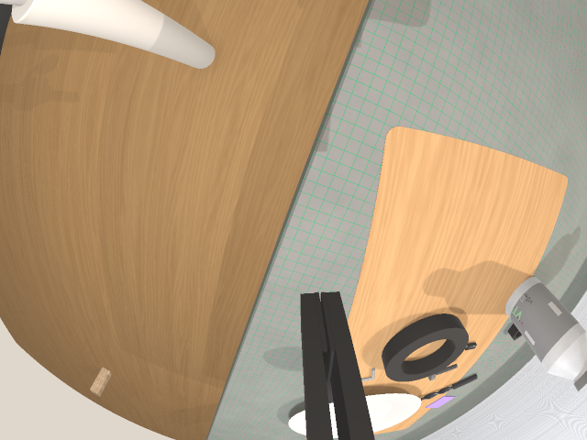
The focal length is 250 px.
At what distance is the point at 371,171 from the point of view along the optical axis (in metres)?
0.174

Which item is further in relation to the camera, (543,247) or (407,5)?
(543,247)

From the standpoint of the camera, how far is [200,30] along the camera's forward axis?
58.8cm

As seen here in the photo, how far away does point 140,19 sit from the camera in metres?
0.260

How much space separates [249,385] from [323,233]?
275mm

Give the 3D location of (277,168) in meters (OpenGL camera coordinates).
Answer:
(-0.052, 0.168, -0.782)

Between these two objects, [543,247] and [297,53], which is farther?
[297,53]

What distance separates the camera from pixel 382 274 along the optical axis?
0.696 ft

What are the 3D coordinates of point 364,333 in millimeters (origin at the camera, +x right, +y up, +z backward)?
(79, -127, -247)

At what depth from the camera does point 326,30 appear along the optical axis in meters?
0.592

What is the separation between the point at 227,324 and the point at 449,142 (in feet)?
3.868

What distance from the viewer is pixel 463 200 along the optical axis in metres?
0.180

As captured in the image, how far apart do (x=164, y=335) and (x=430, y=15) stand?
159.3 centimetres

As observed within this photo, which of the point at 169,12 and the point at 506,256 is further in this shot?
the point at 169,12

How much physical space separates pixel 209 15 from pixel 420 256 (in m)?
0.873

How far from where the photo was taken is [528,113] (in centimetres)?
14.0

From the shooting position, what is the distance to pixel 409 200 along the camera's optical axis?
0.597ft
